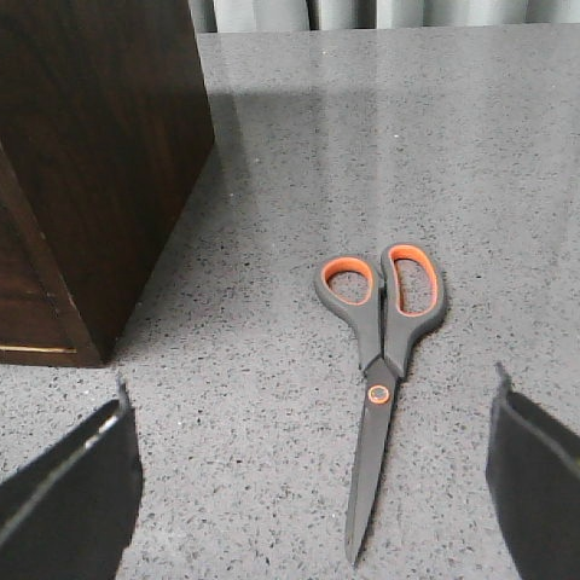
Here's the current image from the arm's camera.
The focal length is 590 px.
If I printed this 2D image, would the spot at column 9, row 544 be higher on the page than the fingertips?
no
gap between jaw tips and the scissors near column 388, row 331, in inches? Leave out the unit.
8.2
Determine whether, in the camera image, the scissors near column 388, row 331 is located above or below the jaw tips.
above
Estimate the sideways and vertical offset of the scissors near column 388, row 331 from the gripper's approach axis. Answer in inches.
right 1.7, down 2.7
